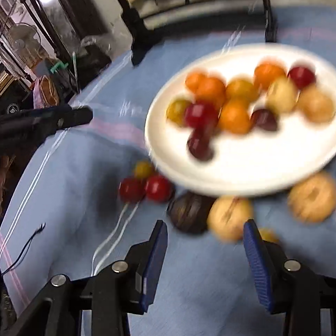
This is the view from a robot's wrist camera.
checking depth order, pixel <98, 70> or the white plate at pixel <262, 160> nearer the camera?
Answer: white plate at pixel <262, 160>
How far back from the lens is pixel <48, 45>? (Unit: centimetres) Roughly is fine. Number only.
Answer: 160
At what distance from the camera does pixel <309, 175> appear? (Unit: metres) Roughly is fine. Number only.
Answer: 0.15
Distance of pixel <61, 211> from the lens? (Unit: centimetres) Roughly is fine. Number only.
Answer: 33
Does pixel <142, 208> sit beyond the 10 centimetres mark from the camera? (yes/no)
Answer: Yes
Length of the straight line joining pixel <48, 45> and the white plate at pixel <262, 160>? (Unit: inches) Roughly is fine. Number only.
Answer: 89
